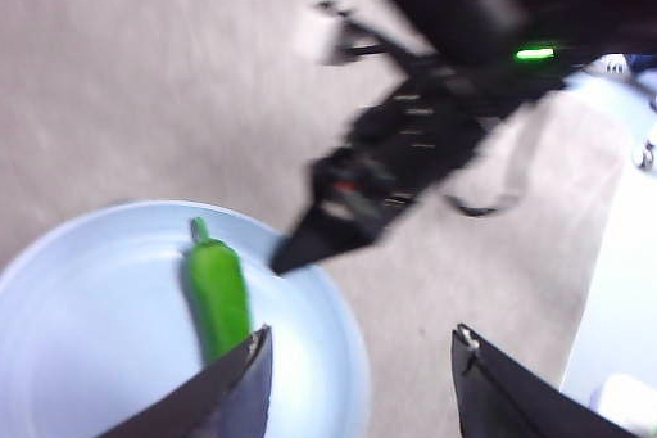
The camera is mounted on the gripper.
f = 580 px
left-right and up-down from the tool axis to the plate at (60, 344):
left: 15.4 centimetres / down: 8.8 centimetres
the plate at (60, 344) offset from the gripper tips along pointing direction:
15.2 centimetres
